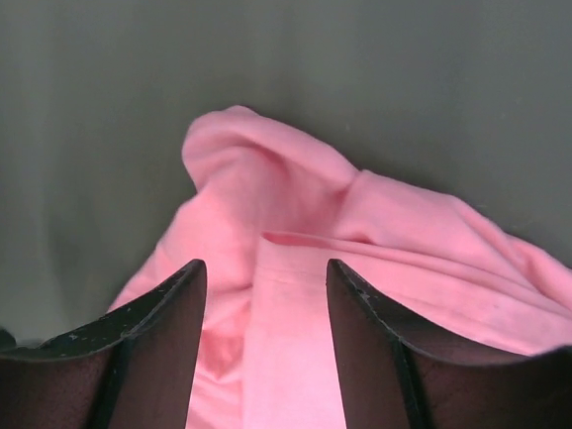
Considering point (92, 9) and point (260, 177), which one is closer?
point (260, 177)

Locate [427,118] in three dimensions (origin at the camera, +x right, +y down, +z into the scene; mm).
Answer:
(80, -54, 221)

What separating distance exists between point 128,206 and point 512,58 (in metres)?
0.244

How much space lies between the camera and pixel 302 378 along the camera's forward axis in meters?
0.211

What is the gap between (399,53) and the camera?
0.715 ft

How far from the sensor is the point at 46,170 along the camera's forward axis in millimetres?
259

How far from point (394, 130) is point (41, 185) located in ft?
0.775

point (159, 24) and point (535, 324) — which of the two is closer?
point (535, 324)

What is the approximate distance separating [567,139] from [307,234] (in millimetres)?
150

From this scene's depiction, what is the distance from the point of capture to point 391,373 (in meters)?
0.072

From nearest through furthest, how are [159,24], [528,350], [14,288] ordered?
[528,350] → [159,24] → [14,288]

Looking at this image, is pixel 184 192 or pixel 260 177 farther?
pixel 184 192

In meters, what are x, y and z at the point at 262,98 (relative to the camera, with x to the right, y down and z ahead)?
(-0.014, -0.069, 0.232)

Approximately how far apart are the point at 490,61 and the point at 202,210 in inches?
6.90

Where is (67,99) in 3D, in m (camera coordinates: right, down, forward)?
(-0.144, -0.076, 0.249)

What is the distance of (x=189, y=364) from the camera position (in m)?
0.116

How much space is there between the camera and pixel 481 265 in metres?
0.200

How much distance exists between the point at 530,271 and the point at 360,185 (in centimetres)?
10.7

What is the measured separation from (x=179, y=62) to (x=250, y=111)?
5.6cm

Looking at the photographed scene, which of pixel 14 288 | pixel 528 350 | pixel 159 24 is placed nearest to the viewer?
pixel 528 350

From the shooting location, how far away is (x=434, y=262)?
19.3 centimetres

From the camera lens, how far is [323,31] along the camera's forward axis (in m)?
0.222

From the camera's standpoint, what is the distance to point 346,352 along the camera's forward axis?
0.113m
